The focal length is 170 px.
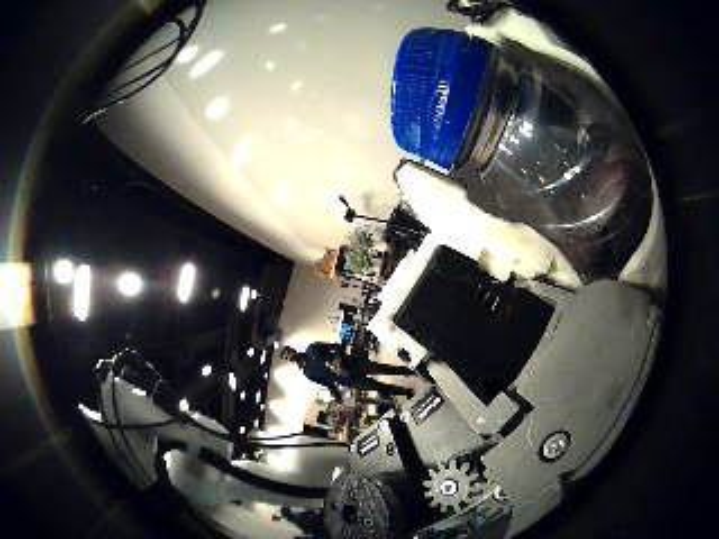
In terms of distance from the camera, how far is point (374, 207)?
136.9 cm

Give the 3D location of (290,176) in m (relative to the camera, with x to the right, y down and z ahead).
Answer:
(-0.505, -0.691, 1.171)

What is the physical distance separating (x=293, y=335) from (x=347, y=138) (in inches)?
257.29

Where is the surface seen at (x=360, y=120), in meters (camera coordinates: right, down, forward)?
(0.018, -0.645, 0.607)

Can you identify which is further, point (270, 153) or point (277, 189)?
point (277, 189)

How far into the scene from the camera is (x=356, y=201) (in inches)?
52.74

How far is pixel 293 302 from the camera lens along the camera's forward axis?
6.213 metres

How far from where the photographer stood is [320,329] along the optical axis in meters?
5.921

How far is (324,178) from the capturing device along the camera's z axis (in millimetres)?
1127

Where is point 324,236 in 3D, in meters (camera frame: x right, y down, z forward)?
(-0.472, -0.428, 2.482)

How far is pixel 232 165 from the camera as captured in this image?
1.091 meters

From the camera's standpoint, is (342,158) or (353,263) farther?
(353,263)

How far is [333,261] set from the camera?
2.797m

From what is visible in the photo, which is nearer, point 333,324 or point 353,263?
point 353,263

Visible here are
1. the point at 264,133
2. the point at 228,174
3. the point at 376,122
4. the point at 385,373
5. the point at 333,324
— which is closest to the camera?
the point at 376,122

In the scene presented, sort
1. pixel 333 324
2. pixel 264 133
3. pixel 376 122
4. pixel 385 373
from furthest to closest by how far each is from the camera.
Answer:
pixel 333 324 > pixel 385 373 > pixel 264 133 > pixel 376 122

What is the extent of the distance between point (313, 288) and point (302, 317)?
1.180 meters

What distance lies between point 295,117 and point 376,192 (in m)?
0.700

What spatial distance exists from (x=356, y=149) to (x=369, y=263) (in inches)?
41.36

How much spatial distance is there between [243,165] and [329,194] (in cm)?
75.9

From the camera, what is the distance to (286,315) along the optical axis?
6.098 metres

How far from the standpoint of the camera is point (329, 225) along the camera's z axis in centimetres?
200.8

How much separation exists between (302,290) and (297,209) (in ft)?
16.458
